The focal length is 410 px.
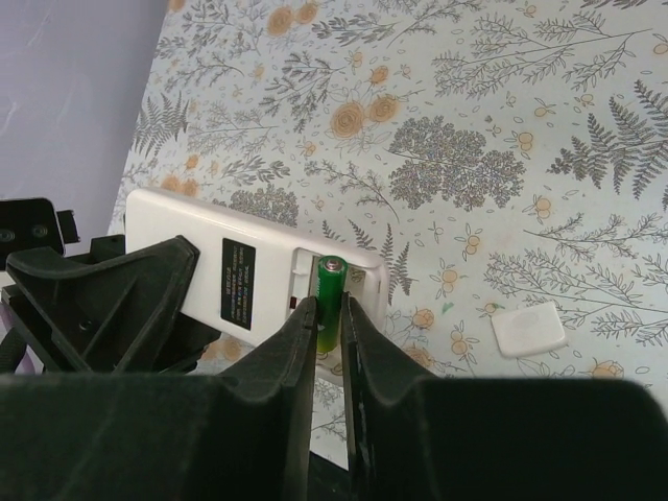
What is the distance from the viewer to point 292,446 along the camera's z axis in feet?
0.237

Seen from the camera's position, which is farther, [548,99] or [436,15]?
[436,15]

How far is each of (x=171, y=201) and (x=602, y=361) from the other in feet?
1.006

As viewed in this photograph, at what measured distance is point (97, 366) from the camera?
7.51 inches

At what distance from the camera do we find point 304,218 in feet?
1.452

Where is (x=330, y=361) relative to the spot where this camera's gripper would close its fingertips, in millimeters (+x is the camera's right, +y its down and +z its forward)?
(0, 22, 9)

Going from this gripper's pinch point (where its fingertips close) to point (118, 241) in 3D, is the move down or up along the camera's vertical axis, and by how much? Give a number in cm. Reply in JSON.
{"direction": "up", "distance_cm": 2.8}

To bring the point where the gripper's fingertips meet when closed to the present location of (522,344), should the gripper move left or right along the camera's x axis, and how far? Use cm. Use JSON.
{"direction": "right", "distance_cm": 14.9}

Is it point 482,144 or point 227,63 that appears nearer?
point 482,144

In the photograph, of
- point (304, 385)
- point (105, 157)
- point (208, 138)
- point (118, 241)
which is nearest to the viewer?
point (304, 385)

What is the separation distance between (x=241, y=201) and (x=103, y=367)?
322 mm

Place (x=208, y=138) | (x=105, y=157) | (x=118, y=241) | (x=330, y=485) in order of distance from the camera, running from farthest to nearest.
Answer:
(x=105, y=157)
(x=208, y=138)
(x=330, y=485)
(x=118, y=241)

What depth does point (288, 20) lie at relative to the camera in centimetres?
49.8

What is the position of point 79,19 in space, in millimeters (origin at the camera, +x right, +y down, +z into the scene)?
(-355, -329, 565)

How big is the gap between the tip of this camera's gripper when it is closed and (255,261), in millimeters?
36

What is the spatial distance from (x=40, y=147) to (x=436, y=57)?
529mm

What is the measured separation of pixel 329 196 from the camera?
0.431m

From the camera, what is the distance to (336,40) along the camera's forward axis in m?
0.457

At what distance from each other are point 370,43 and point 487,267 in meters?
0.269

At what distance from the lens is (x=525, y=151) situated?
0.341 m

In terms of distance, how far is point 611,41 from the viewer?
32.1cm

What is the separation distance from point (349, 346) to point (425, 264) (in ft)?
0.914

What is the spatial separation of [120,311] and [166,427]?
184 mm

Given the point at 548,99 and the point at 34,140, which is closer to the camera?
the point at 548,99

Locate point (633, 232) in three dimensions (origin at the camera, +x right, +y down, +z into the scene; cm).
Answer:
(21.8, -1.7, 29.6)

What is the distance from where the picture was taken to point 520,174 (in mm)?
340

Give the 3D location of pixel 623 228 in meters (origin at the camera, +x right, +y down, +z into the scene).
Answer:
(0.213, -0.020, 0.299)
